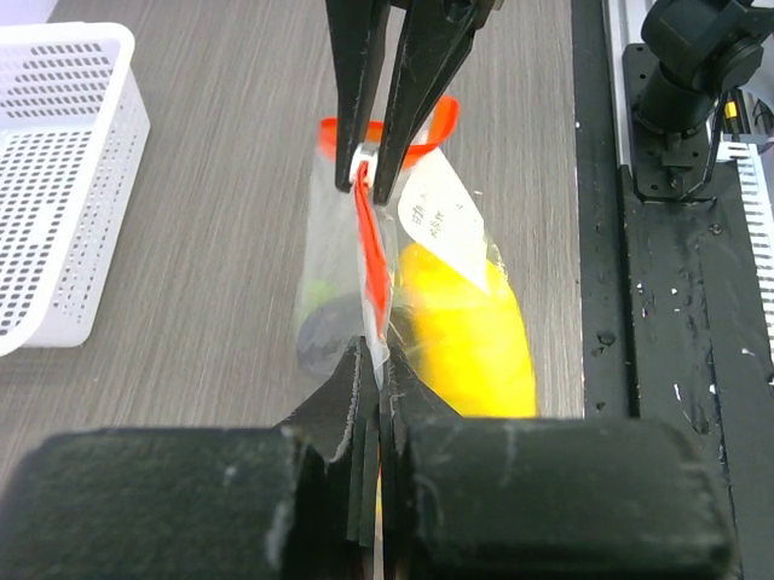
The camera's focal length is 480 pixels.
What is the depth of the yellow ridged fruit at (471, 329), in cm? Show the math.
Actual span ≈ 5.2 cm
Edges: (415, 342), (521, 319)
Span in pixels = √((521 − 415)² + (342 − 319)²) = 108 px
Distance from the camera = focal length × actual span ÷ span in pixels = 480 × 5.2 ÷ 108 = 23.1 cm
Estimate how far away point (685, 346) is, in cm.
39.3
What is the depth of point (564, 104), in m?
0.504
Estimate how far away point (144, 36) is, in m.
0.619
